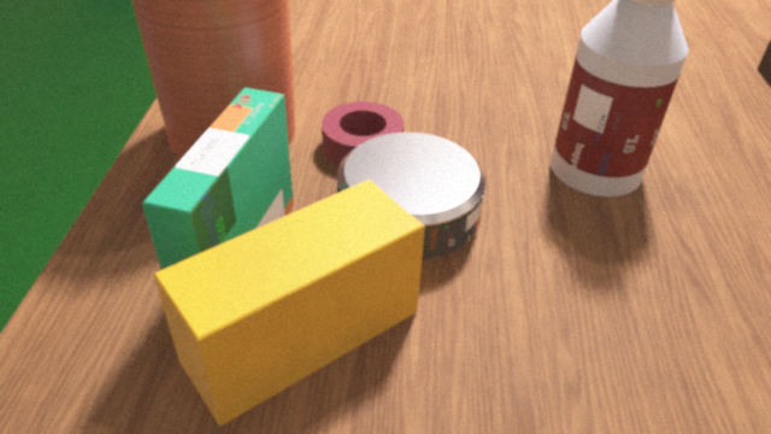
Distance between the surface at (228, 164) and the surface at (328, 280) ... 74 mm
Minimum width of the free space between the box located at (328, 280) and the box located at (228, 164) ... 6 mm
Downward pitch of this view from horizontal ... 41°
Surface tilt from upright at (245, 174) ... 0°
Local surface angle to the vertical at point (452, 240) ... 0°
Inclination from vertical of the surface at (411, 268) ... 0°
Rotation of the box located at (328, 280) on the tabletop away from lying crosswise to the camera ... 37°
